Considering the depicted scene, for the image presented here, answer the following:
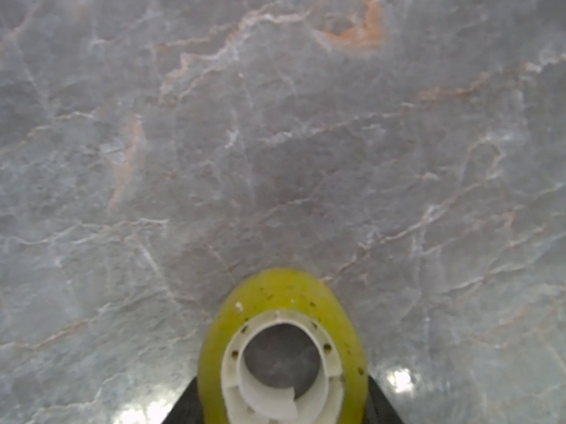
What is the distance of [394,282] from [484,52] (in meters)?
0.068

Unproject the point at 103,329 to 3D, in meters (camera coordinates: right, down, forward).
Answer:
(-0.058, 0.036, 0.097)

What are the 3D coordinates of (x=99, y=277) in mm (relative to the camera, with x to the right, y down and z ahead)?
(-59, 20, 96)

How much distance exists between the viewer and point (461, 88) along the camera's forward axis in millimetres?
92

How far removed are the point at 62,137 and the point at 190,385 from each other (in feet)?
0.260

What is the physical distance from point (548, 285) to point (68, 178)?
0.152m

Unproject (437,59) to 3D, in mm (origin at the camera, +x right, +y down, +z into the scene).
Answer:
(45, -41, 92)

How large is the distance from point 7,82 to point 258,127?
3.04 inches

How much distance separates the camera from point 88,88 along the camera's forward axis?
9.3 cm

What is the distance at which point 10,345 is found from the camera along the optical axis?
0.321ft

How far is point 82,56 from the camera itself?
0.092 metres

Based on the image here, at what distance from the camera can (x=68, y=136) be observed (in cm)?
9.4

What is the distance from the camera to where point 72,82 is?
0.093 meters

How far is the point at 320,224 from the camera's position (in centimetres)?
9.5

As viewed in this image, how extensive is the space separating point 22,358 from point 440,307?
13.6 cm

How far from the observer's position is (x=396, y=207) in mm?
94

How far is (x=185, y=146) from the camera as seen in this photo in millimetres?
94
